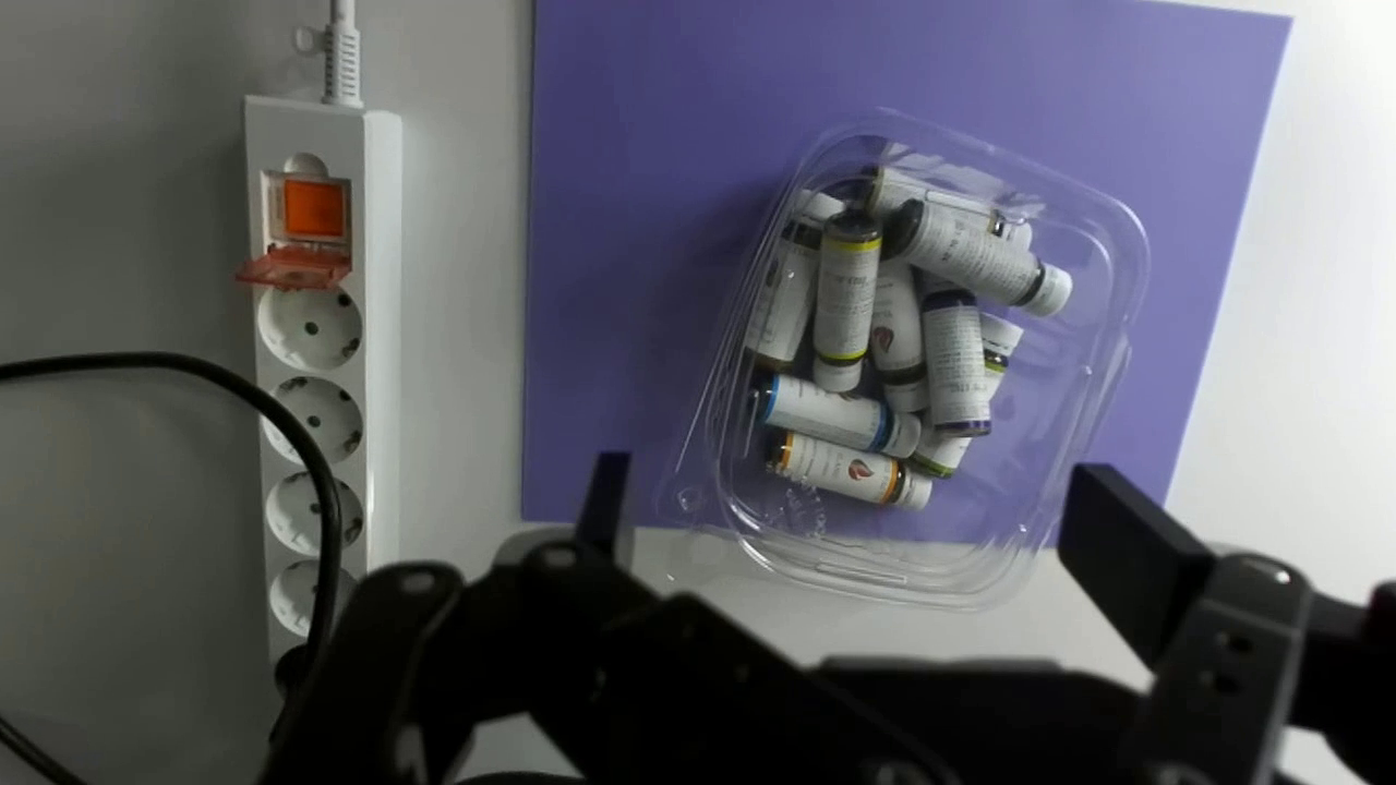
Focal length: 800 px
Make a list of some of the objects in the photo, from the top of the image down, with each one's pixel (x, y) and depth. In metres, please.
1. purple paper sheet: [664, 135], 0.346 m
2. white power strip: [325, 181], 0.308 m
3. small labeled bottle: [887, 189], 0.334 m
4. small labeled bottle: [939, 241], 0.319 m
5. small labeled bottle: [851, 245], 0.318 m
6. small labeled bottle: [781, 314], 0.347 m
7. small labeled bottle: [952, 337], 0.345 m
8. small labeled bottle: [897, 343], 0.354 m
9. small labeled bottle: [852, 421], 0.363 m
10. small labeled bottle: [936, 455], 0.372 m
11. small labeled bottle: [870, 478], 0.373 m
12. clear plastic container: [973, 543], 0.416 m

